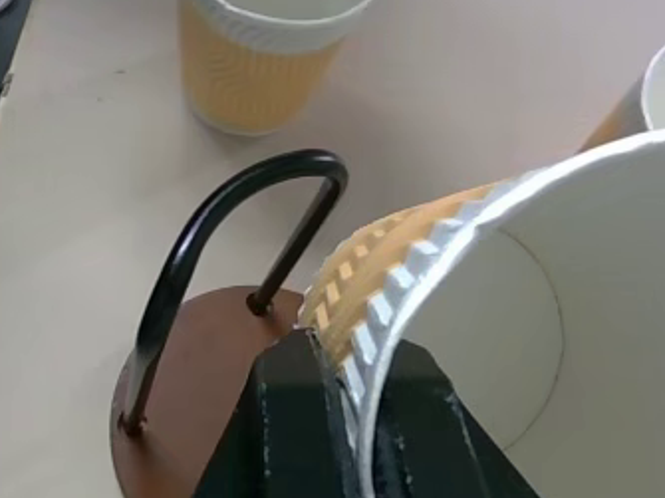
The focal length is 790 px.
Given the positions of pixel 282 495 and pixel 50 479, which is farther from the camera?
pixel 50 479

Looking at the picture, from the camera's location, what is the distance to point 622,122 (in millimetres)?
290

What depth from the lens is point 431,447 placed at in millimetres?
69

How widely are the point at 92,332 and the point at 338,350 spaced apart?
0.22 metres

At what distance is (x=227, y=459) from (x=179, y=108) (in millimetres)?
272

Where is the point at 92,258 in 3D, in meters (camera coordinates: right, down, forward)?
(-0.091, 0.004, 0.289)

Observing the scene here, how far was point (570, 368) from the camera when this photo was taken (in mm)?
160

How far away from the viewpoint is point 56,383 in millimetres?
267

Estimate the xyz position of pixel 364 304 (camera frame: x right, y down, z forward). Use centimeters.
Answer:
(0.3, 0.6, 8.1)

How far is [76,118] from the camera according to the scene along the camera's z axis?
310mm

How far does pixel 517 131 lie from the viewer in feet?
1.21

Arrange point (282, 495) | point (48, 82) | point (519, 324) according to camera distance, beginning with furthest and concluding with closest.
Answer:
point (48, 82)
point (519, 324)
point (282, 495)

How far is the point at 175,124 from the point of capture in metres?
0.32

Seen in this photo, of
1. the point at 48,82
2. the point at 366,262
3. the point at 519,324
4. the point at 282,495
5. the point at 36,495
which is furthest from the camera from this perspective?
the point at 48,82

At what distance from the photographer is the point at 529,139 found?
0.37m

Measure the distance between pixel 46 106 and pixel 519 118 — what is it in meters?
0.21

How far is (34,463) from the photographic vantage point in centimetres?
25.6

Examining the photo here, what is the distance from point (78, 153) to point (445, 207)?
0.25 meters

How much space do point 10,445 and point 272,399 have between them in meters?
0.22

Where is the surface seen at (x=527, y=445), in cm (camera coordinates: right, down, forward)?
(3.9, 4.0, 16.2)

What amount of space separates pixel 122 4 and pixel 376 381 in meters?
0.31

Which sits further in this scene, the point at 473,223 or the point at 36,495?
the point at 36,495

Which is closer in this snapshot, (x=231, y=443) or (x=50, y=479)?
(x=231, y=443)
